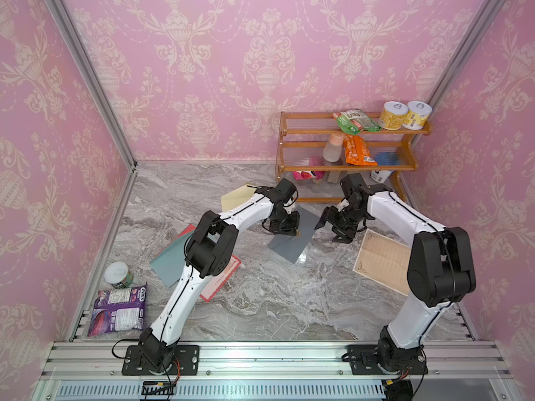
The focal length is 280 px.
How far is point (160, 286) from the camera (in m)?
0.885
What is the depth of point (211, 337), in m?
0.795
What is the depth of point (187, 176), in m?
1.179
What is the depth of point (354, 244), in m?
0.975
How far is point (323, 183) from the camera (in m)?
1.152
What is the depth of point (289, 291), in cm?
87.4
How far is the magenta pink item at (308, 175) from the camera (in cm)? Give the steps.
Real span: about 11.6 cm
Opposite edges: (293, 175), (323, 175)
Apparent span = 323 - 293 = 30 px
Distance = focal length * real span / apparent span = 280 * 11.6 / 30 = 108.3 cm
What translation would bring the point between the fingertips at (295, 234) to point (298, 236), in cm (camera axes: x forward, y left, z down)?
0.4, -1.0, 0.6
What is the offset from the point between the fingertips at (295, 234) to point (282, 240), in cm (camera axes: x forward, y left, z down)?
-1.1, 5.0, 1.8
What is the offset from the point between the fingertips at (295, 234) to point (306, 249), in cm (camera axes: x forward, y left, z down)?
-2.9, -3.4, 4.6
